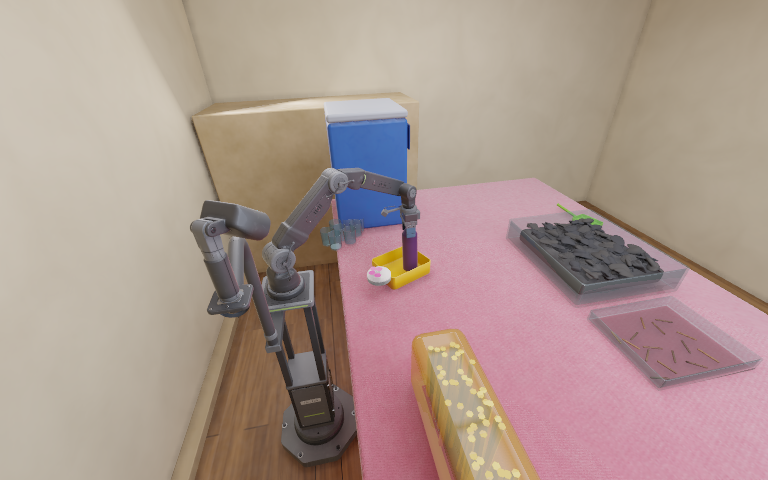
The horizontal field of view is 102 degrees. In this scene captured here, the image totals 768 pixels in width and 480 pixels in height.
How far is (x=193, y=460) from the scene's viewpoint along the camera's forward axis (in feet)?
4.735

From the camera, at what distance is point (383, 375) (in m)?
1.020

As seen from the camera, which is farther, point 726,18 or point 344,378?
point 726,18

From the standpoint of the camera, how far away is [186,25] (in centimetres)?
220.3

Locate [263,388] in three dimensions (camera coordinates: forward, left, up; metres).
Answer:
(1.804, 0.691, -0.851)

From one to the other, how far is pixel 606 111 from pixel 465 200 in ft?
7.477

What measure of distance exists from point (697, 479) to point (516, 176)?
3008mm

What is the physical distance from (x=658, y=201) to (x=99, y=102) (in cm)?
401.8

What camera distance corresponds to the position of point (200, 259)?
6.413 ft

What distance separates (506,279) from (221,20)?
8.560 feet

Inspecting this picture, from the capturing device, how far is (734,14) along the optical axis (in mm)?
2221

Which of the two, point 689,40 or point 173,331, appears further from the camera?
point 689,40

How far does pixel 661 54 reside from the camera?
8.929 ft

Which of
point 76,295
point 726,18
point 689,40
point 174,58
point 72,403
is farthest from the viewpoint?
point 689,40

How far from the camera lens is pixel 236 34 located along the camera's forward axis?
2.329 metres

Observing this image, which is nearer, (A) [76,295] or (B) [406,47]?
(A) [76,295]

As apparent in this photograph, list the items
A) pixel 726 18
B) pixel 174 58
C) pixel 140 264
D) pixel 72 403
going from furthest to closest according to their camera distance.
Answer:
1. pixel 726 18
2. pixel 174 58
3. pixel 140 264
4. pixel 72 403

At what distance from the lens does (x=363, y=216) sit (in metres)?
1.783

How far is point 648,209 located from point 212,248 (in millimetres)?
3780

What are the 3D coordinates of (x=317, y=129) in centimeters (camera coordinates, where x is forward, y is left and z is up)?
(221.7, 46.8, 77.8)

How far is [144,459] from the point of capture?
1.237m

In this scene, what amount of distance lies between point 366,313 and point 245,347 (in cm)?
122.5

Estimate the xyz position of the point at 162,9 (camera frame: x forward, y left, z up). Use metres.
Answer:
(1.873, 1.318, 1.372)
